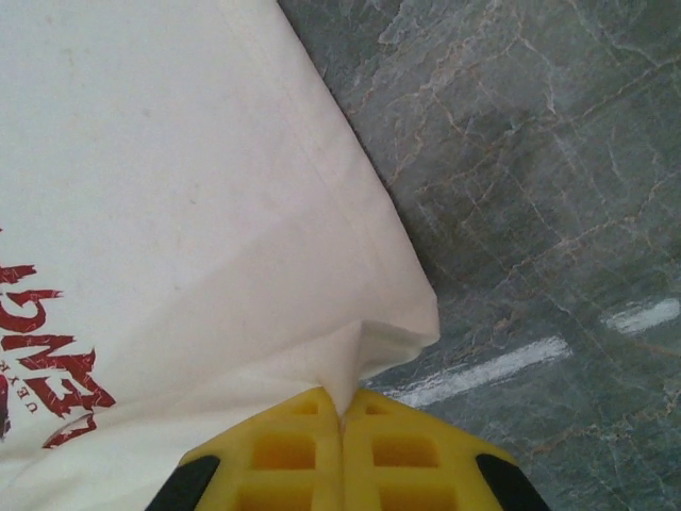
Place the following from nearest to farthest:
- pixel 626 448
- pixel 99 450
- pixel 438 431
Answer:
pixel 438 431 → pixel 626 448 → pixel 99 450

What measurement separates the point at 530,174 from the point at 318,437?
0.11 m

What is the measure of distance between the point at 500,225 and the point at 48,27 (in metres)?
0.20

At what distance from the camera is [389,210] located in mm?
148

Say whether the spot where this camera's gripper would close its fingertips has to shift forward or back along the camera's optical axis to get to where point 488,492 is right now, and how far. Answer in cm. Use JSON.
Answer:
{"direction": "back", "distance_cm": 3.9}

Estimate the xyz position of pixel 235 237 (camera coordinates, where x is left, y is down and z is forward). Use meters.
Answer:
(0.045, -0.006, 0.170)

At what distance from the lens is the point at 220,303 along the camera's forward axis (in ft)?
0.59

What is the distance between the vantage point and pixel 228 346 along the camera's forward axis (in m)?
0.19

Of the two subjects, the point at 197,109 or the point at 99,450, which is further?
the point at 99,450

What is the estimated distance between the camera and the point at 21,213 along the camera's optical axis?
0.668 ft

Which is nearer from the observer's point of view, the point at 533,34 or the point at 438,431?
the point at 438,431

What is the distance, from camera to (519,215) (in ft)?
0.45

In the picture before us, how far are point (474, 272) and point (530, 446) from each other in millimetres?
71

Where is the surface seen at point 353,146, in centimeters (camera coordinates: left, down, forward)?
(-0.3, -3.7, 14.7)

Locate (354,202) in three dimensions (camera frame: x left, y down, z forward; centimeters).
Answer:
(-0.4, -1.8, 15.1)

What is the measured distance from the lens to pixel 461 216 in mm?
143

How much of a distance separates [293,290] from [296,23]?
0.10 m

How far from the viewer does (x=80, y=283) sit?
203 mm

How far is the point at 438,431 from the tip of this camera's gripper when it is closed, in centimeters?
2.8

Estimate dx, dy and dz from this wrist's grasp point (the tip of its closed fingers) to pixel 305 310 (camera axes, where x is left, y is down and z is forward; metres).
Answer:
(0.016, -0.012, 0.075)

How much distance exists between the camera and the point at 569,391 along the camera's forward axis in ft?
0.48

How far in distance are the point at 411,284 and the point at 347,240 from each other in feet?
0.09

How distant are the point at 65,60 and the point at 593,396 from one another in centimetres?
24.6

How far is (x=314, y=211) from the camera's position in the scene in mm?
156

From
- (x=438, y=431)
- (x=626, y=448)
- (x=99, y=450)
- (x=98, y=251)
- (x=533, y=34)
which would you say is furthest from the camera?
(x=99, y=450)

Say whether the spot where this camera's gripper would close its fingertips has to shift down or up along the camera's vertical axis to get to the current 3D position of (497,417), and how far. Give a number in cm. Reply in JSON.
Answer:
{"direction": "down", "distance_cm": 2.7}

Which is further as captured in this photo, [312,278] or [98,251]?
[98,251]
